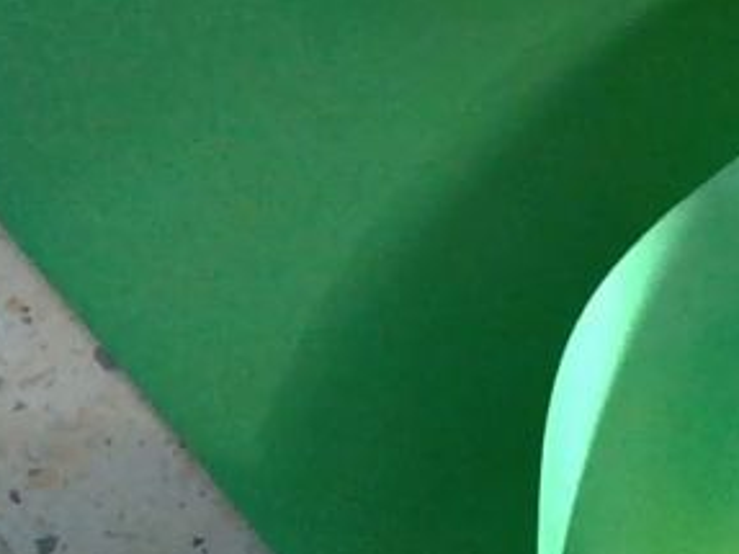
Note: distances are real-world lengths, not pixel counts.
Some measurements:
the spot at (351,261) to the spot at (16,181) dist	3.4 cm
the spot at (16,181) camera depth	10.8 cm
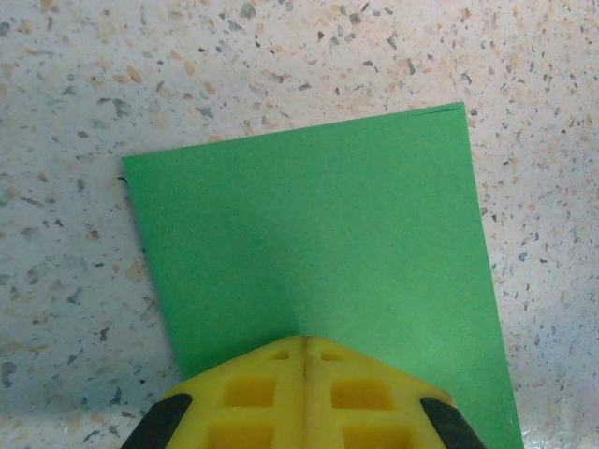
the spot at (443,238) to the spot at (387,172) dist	2.9 cm
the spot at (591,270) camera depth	14.7 cm
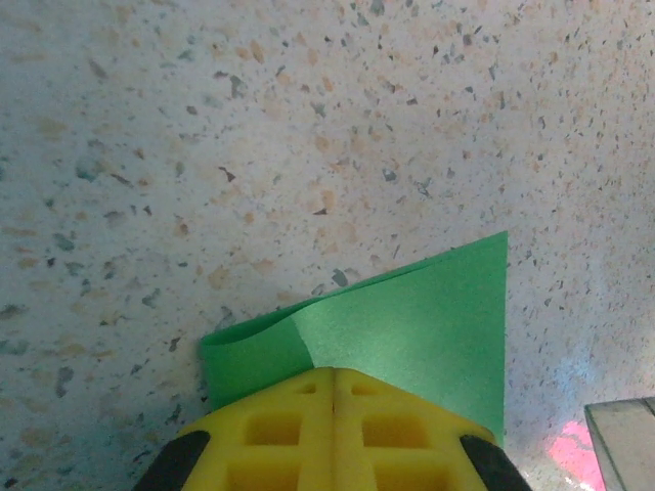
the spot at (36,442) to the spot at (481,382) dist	11.9 cm
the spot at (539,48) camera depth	11.5 cm
